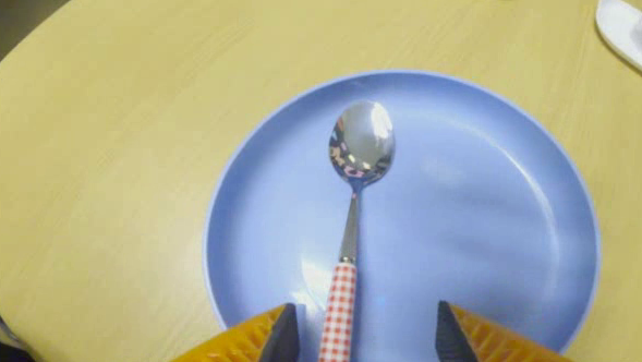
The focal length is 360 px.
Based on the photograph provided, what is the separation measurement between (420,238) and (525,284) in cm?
6.8

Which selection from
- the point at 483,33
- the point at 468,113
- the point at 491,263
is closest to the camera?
the point at 491,263

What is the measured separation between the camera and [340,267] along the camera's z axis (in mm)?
165

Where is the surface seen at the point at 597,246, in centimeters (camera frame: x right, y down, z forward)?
(14.7, 4.3, 14.7)

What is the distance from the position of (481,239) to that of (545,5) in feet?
0.919

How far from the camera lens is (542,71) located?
0.751 ft

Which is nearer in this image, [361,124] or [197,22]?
[361,124]

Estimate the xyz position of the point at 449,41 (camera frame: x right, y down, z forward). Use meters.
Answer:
(0.097, -0.125, 0.245)

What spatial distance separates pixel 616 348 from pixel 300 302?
207mm

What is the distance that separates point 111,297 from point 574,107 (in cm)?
36.4

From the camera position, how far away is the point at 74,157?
0.782ft

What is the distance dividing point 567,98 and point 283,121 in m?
0.210

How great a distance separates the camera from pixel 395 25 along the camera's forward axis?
0.255 meters

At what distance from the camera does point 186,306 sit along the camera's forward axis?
0.624ft

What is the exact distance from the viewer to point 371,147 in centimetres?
20.5

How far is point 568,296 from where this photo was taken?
150mm

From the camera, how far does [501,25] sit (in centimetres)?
25.0

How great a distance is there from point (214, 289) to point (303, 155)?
0.327ft

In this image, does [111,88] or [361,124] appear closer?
[361,124]

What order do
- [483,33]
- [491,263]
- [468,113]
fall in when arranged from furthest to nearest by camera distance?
[483,33]
[468,113]
[491,263]

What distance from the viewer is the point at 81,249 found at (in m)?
0.210

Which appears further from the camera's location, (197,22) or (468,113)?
(197,22)

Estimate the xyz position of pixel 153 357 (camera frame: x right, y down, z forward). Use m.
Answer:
(-0.109, 0.124, 0.179)
